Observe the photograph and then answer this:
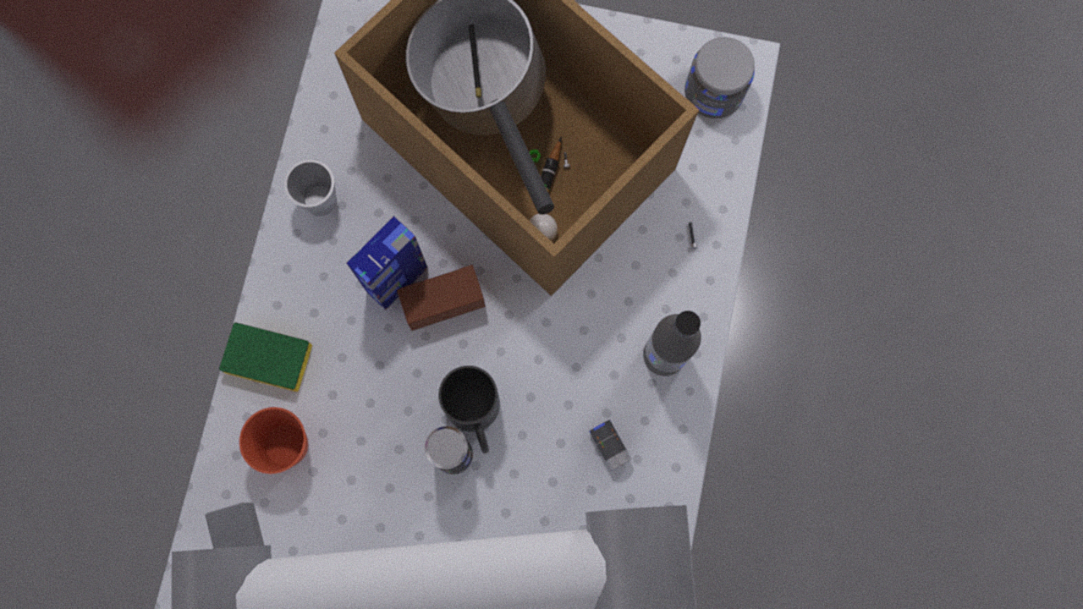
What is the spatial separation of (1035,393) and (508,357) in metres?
1.302

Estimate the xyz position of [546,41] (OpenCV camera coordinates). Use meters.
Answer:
(0.008, -0.369, 1.490)

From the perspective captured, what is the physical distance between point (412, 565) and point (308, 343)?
70.2cm

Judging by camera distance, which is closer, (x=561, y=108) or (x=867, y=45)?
(x=561, y=108)

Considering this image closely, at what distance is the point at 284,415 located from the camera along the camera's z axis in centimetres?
140.0

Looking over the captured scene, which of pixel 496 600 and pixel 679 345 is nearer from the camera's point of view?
pixel 496 600

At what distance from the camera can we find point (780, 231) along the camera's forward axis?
89.55 inches

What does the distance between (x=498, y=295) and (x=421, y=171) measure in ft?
0.678

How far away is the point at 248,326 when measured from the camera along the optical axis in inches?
56.97

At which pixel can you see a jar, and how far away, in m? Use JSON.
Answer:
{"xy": [720, 77], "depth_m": 1.456}

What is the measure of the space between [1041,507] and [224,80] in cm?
194.3

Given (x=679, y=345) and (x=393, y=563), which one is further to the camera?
(x=679, y=345)

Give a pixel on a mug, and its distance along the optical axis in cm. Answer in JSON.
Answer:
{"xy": [470, 400], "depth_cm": 145.3}

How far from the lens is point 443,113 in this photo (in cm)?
140.0

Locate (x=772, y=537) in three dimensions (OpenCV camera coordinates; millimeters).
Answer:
(466, 469, 2140)

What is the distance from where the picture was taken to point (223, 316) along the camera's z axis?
2.227m

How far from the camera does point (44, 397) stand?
218.9 centimetres

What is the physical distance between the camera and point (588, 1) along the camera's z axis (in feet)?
7.820

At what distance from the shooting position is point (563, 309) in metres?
1.485
